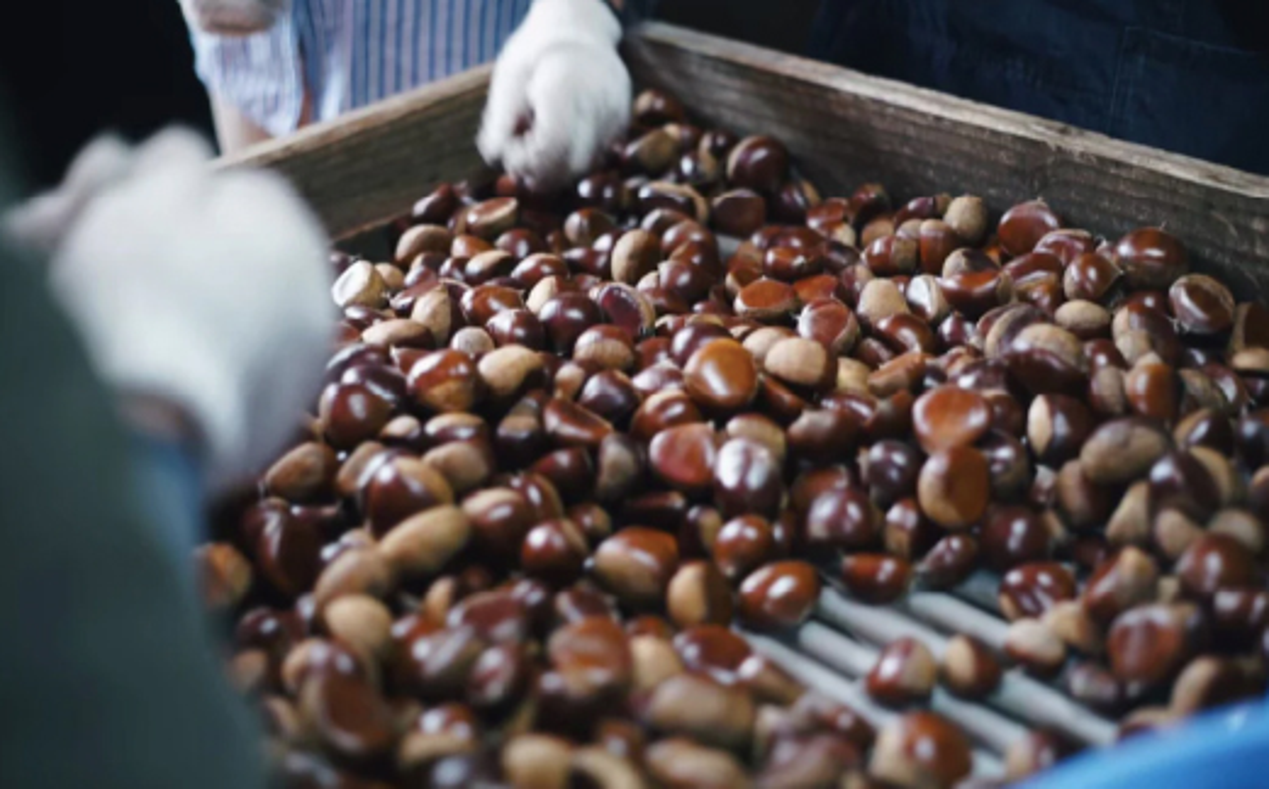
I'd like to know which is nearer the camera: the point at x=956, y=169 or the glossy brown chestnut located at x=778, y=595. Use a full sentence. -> Between the point at x=956, y=169 and the glossy brown chestnut located at x=778, y=595, the one that comes first in depth is the glossy brown chestnut located at x=778, y=595.
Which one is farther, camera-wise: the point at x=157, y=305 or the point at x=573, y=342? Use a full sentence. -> Measured from the camera, the farther of the point at x=157, y=305 and the point at x=573, y=342 is the point at x=573, y=342.
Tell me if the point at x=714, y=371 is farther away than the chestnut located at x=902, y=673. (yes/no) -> Yes
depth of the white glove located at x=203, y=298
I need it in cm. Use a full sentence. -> From the lens, the white glove located at x=203, y=298 is about 68.5 cm away.
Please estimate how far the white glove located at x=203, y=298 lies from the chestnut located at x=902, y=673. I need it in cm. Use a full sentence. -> The distance of the white glove located at x=203, y=298 from the chestnut located at x=902, y=673 is about 29.7 cm.
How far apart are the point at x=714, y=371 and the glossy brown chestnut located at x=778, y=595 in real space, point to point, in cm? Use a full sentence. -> Going straight from the point at x=714, y=371 to the glossy brown chestnut located at x=778, y=595 covers 13.7 cm.
